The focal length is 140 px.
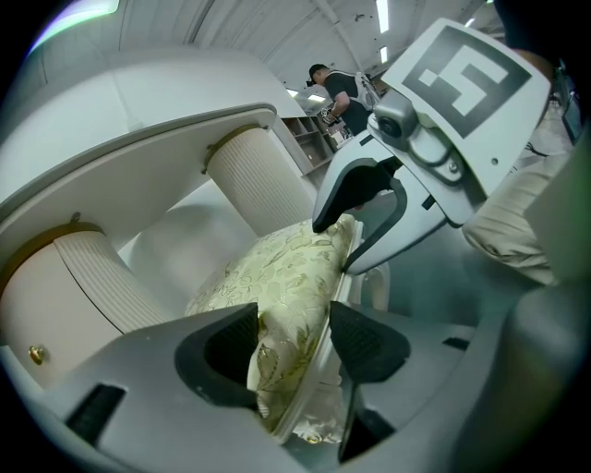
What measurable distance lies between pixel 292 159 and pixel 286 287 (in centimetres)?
134.0

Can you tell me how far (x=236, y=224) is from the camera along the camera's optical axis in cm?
80.0

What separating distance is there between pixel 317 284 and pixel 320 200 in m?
0.09

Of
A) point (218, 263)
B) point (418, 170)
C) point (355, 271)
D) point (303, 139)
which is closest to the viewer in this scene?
point (418, 170)

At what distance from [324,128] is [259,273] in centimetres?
206.0

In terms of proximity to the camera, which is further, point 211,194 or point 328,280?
point 211,194

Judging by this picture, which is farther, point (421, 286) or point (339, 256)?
point (421, 286)

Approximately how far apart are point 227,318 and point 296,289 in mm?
58

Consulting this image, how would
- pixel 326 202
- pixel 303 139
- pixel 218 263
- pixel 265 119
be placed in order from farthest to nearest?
1. pixel 303 139
2. pixel 218 263
3. pixel 265 119
4. pixel 326 202

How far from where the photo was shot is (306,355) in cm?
8.2

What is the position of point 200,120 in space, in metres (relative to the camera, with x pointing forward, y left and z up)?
(0.237, 0.225, 0.275)

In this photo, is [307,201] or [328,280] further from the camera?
[307,201]

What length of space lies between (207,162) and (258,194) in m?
0.23

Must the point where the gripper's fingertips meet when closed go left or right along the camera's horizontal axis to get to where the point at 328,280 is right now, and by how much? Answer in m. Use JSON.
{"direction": "right", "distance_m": 0.020}

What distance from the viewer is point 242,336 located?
0.07 meters

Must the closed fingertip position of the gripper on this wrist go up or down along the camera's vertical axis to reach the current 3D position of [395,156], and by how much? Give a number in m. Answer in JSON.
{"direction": "up", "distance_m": 0.115}

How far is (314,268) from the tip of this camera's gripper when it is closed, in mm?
28

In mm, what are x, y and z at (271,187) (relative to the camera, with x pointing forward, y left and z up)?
(464, 81, 165)

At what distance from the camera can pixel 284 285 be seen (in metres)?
0.12

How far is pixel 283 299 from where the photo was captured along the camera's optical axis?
0.11 metres

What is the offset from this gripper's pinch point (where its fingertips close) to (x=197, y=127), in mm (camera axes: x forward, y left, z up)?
(132, 242, 311)

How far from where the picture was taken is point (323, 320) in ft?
0.32

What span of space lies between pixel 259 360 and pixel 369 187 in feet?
0.64

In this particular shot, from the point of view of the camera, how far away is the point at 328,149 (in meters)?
1.55

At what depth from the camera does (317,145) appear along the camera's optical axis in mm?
1526

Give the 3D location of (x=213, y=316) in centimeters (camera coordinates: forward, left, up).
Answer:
(6.3, 4.4, -4.4)

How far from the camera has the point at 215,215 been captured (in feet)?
2.36
